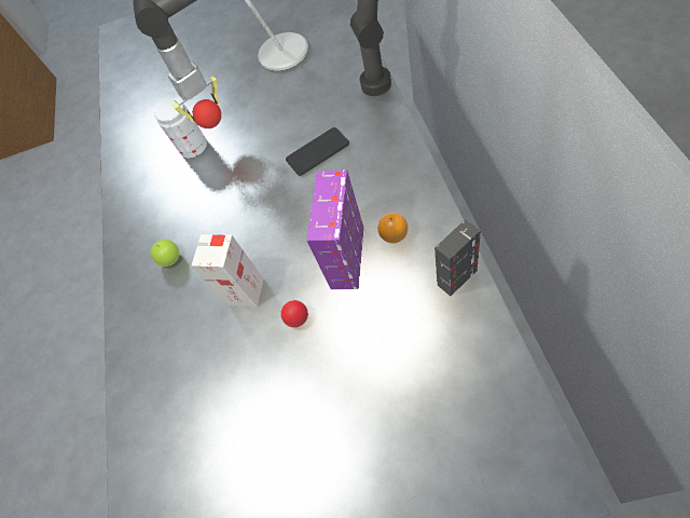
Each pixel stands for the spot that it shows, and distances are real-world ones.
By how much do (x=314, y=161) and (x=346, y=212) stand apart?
350 mm

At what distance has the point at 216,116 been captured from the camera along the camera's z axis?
1247mm

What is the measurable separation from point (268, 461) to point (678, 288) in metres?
0.79

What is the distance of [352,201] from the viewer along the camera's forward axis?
100.9 centimetres

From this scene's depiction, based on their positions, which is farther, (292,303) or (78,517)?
(78,517)

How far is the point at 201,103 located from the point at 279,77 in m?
0.31

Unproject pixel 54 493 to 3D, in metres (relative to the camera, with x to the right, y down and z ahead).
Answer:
(-1.072, 0.865, 1.849)

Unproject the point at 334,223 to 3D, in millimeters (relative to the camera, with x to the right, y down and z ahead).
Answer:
(-19, -64, 911)

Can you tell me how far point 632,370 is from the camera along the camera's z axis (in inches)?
44.93

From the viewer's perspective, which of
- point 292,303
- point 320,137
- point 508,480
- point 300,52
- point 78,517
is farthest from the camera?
point 78,517

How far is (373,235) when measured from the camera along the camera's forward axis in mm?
1129

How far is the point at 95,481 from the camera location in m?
1.84

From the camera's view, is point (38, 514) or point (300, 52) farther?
point (38, 514)

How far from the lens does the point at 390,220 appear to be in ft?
3.50

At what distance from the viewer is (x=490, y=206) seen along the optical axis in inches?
70.85

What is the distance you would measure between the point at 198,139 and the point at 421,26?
1046mm

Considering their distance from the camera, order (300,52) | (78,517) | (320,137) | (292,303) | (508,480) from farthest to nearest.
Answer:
(78,517), (300,52), (320,137), (292,303), (508,480)

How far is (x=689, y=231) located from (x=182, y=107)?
110.5cm

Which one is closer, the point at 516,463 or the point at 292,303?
the point at 516,463

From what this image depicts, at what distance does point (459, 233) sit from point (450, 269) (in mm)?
67

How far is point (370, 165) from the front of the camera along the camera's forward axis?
1.23 m

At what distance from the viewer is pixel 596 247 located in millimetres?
1111

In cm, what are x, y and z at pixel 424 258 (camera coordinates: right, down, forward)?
(17.0, -0.1, 107.7)
